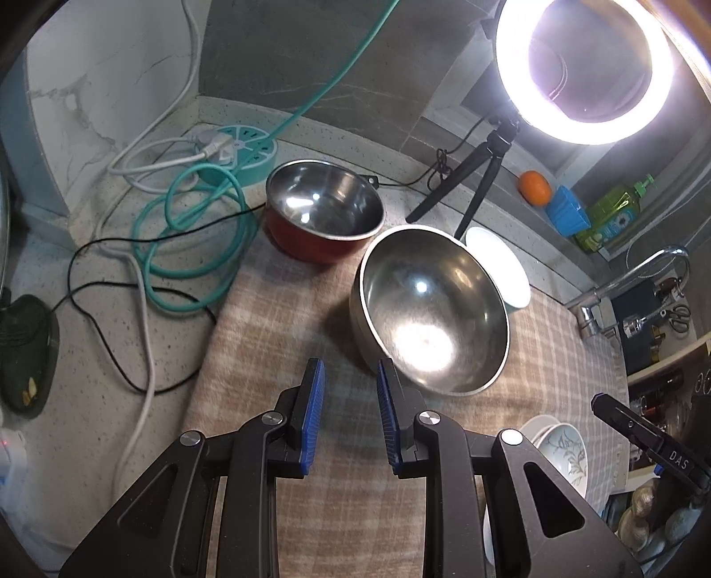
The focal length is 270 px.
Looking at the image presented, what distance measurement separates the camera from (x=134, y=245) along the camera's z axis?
0.221 metres

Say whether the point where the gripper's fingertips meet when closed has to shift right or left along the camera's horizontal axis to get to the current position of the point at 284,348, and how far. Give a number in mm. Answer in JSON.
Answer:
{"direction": "left", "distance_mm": 53}

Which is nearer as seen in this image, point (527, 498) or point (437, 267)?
point (527, 498)

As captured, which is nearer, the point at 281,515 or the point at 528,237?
the point at 281,515

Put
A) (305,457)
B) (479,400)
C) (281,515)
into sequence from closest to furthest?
1. (305,457)
2. (281,515)
3. (479,400)

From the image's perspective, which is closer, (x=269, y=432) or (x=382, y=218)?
(x=269, y=432)

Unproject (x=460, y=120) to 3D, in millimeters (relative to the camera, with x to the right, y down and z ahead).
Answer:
(209, -333, 414)

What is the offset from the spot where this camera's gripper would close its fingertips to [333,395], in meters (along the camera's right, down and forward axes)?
(-0.014, 0.046, 0.078)

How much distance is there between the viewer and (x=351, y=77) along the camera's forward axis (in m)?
0.292

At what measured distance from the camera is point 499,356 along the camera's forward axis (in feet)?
0.657

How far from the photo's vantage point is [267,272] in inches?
9.15

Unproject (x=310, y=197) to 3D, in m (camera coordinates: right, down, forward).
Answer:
(-0.040, -0.098, 0.262)

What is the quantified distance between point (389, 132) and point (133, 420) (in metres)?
0.479

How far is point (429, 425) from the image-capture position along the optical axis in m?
0.074

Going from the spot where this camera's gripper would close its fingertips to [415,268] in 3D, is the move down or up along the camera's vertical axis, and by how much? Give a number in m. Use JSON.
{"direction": "up", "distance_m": 0.058}

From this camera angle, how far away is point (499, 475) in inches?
2.13

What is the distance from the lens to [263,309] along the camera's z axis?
21.6cm

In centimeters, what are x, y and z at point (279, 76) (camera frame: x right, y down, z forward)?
(-10.4, -31.9, 29.5)

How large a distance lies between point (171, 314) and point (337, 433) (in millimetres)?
182

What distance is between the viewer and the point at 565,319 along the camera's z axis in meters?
0.400

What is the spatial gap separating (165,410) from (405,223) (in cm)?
37.2

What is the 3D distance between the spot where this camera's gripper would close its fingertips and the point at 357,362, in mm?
99

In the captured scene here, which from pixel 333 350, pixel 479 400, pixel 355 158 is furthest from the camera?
pixel 355 158

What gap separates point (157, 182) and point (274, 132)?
171 mm

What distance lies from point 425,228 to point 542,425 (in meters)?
0.263

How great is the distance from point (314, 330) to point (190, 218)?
0.187m

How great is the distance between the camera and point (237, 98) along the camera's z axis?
0.323 meters
